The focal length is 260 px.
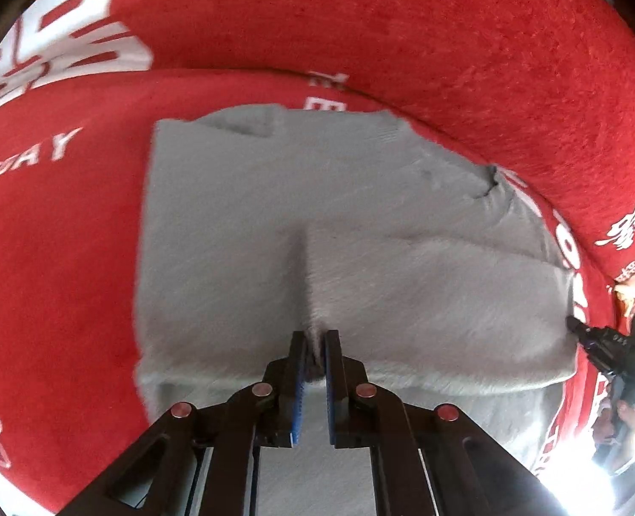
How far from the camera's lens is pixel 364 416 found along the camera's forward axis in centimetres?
6.9

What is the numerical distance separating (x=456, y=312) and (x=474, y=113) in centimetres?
18.6

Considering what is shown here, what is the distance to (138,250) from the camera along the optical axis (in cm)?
14.1

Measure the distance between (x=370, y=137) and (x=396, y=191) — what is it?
2.04 inches

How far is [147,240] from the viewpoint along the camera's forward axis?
0.130 m

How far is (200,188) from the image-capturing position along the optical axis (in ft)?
0.479

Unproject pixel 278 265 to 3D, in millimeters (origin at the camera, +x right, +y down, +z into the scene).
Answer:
(-22, 4, 147)

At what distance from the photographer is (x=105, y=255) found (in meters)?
0.133

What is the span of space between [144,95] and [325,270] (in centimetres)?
22.0

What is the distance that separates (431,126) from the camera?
0.776ft

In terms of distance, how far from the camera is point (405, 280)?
0.163 metres

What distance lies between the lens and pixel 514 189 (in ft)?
0.893

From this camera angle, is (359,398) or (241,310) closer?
(359,398)

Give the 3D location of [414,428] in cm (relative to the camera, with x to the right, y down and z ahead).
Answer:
(2.8, 4.9, 6.1)

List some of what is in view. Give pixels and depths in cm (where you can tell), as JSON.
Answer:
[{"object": "gray sweater", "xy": [240, 244], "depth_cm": 14.5}, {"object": "folded sleeve", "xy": [465, 287], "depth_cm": 17.6}, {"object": "red blanket", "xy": [61, 257]}]

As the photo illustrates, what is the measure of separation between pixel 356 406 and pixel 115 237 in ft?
0.563

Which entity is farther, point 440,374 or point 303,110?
point 303,110
